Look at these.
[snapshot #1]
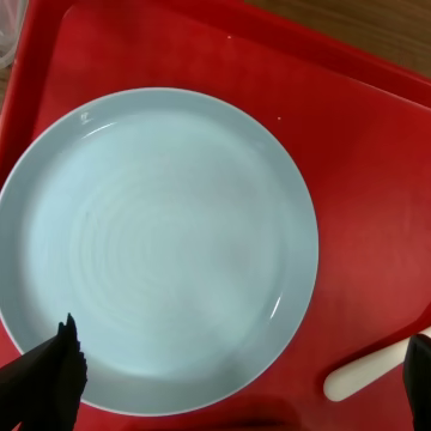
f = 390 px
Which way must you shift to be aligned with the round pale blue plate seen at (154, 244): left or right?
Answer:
From what I can see, left.
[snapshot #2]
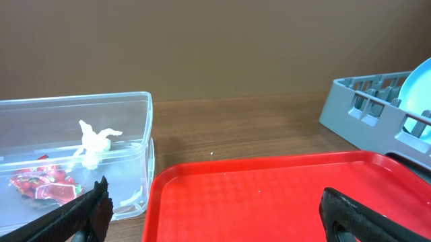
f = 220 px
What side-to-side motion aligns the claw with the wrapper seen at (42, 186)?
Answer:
Just about 7.6 inches left.
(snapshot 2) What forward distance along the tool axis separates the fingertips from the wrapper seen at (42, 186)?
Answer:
About 4.5 inches.
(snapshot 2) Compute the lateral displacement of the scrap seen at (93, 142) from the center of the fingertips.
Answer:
That's 8.4 inches left.
